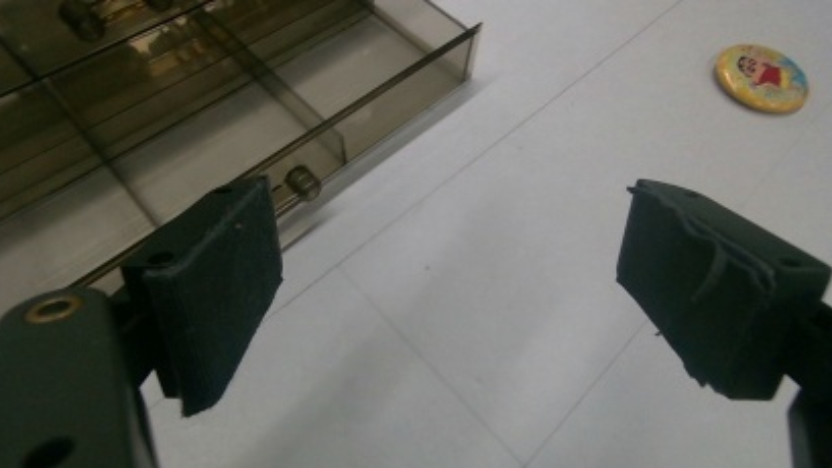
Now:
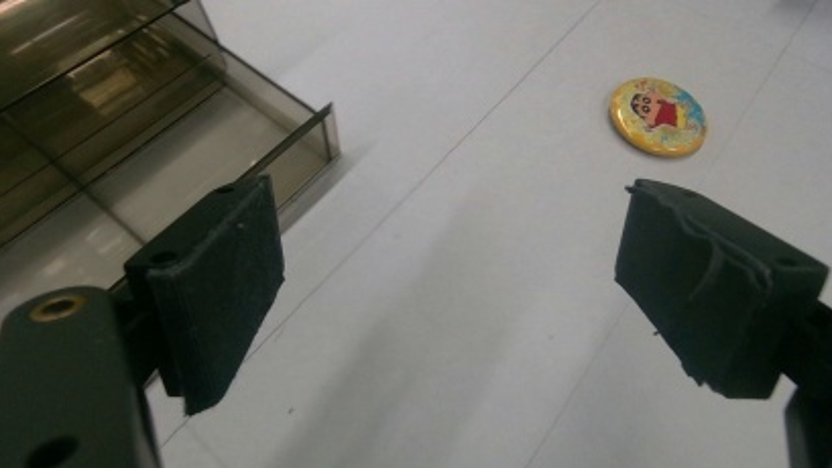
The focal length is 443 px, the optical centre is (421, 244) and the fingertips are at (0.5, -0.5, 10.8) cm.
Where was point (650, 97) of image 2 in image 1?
[756, 60]
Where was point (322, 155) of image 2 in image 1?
[457, 76]
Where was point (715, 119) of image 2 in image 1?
[816, 84]
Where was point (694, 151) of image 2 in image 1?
[795, 110]
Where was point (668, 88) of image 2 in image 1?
[773, 54]
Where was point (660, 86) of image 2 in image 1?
[765, 52]
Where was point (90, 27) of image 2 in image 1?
out of view
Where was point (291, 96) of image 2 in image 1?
[446, 15]
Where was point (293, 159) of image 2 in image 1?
[428, 77]
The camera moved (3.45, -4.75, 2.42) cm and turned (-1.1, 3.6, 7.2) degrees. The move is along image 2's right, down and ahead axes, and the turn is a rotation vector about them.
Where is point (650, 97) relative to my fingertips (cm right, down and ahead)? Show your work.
In image 1: (756, 60)
Lens distortion: small
With the camera's turn undone = (756, 60) rotated by (1.1, -3.6, -7.2) degrees = (692, 20)
Shift in y = 20 - 97 = -77 px
Pixels from centre = 20 - 244 = -224 px
Depth = (focal length * move down - pixels from centre * move ahead) / shift = (443 * (-4.75) - (-224) * 2.42) / (-77) = (-2104.25 - (-542.08)) / (-77) = -1562.17 / (-77) = 20.3 cm
Right of the camera = (x - centre x) * depth / focal length = (650 - 421) * 20.3 / 443 = 10.5 cm
Down from the camera = (y - centre y) * depth / focal length = (97 - 244) * 20.3 / 443 = -6.7 cm
Offset = (right, down, depth) - fingertips = (10.5, -6.7, 20.3) - (0.5, -0.5, 10.8) = (10.0, -6.2, 9.5) cm
Between the fingers? no
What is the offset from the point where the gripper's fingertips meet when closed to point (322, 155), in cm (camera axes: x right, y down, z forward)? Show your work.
In image 1: (457, 76)
Lens distortion: small
With the camera's turn undone = (457, 76) rotated by (1.1, -3.6, -7.2) degrees = (407, 65)
Shift in y = 65 - 155 = -90 px
Pixels from centre = 65 - 244 = -179 px
Depth = (focal length * move down - pixels from centre * move ahead) / shift = (443 * (-4.75) - (-179) * 2.42) / (-90) = (-2104.25 - (-433.18)) / (-90) = -1671.07 / (-90) = 18.6 cm
Right of the camera = (x - centre x) * depth / focal length = (322 - 421) * 18.6 / 443 = -4.2 cm
Down from the camera = (y - centre y) * depth / focal length = (155 - 244) * 18.6 / 443 = -3.7 cm
Offset = (right, down, depth) - fingertips = (-4.2, -3.7, 18.6) - (0.5, -0.5, 10.8) = (-4.7, -3.2, 7.8) cm
Between the fingers? no
